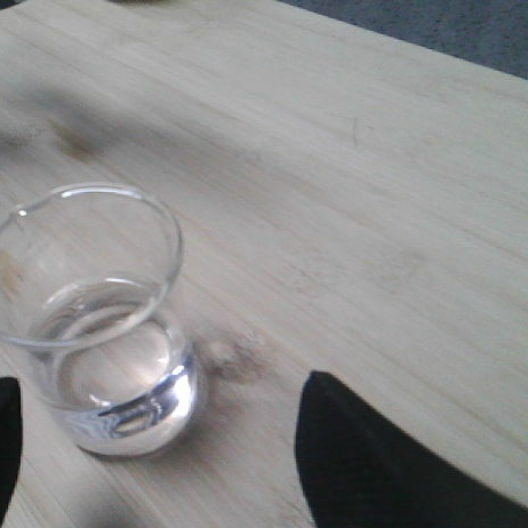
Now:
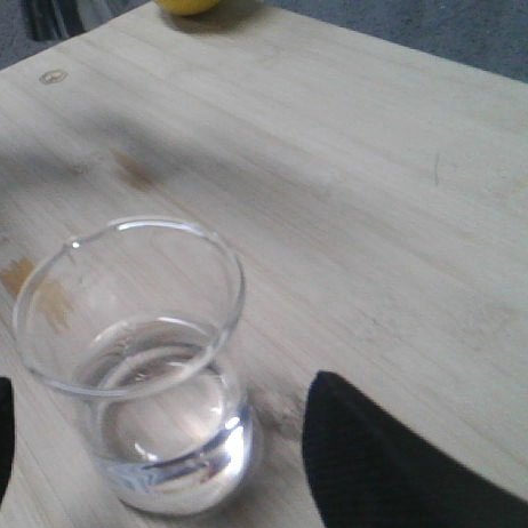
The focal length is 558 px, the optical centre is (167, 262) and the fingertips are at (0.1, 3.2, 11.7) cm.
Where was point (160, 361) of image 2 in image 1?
[110, 319]
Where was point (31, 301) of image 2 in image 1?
out of view
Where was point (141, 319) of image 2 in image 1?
[89, 281]
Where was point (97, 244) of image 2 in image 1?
[42, 212]
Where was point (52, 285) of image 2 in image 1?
out of view
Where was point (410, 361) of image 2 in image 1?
[335, 306]
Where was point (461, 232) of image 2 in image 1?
[377, 189]
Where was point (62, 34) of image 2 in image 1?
out of view
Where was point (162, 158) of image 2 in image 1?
[99, 128]
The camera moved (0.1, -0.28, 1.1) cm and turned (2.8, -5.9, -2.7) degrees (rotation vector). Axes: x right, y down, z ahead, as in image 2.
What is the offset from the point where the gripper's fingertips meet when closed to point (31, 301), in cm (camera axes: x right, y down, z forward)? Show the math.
In image 1: out of view, so can't triangulate
Depth ≈ 13.6 cm
Right of the camera = (x - centre x) · depth / focal length = (31 - 167) · 13.6 / 558 = -3.3 cm
Down from the camera = (y - centre y) · depth / focal length = (301 - 262) · 13.6 / 558 = 1.0 cm
Offset = (right, down, depth) - fingertips = (-3.3, 1.0, 13.6) - (0.1, 3.2, 11.7) = (-3.4, -2.2, 1.9) cm
Between the fingers? no
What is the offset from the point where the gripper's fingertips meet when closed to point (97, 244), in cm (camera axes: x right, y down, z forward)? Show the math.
In image 1: (42, 212)
Lens distortion: small
Corrected for the turn = (42, 212) rotated by (-2.8, 5.9, 2.7) degrees = (103, 236)
Disparity in y = 236 - 244 = -8 px, too small to triangulate
Depth ≈ 14.9 cm
Right of the camera = (x - centre x) · depth / focal length = (97 - 167) · 14.9 / 558 = -1.9 cm
Down from the camera = (y - centre y) · depth / focal length = (244 - 262) · 14.9 / 558 = -0.5 cm
Offset = (right, down, depth) - fingertips = (-1.9, -0.5, 14.9) - (0.1, 3.2, 11.7) = (-2.0, -3.7, 3.2) cm
Between the fingers? no
